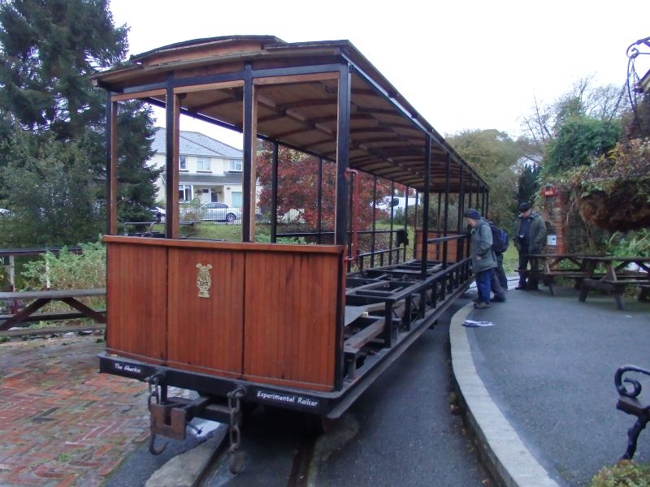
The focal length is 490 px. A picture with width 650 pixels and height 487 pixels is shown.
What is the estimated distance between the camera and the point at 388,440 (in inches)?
152

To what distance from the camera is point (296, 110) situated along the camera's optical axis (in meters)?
5.05

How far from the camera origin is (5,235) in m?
13.5

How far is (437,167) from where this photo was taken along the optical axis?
9.27 metres

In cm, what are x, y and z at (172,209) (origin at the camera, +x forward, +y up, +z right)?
(380, 27, -117)

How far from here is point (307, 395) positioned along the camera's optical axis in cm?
313

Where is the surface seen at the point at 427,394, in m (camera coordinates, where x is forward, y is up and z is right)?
(4.82, -1.48, 1.01)

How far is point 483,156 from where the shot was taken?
27719 millimetres

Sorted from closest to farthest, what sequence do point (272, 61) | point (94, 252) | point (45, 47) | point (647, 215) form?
point (272, 61) → point (647, 215) → point (94, 252) → point (45, 47)

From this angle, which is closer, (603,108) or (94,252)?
(94,252)

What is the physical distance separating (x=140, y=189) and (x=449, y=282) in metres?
13.7

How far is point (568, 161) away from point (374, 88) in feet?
33.9

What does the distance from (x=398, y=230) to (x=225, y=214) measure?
14.1 meters

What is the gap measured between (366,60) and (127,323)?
2685mm

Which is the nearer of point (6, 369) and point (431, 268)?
point (6, 369)

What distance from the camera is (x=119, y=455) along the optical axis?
373 cm

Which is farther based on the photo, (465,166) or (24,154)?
(24,154)

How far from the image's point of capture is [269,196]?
1263 cm

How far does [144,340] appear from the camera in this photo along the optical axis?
380cm

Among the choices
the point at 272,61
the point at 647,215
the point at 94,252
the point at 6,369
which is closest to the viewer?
the point at 272,61

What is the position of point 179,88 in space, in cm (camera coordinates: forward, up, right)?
(367, 116, -108)

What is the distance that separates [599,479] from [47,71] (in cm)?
2006

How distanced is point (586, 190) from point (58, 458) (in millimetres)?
8922
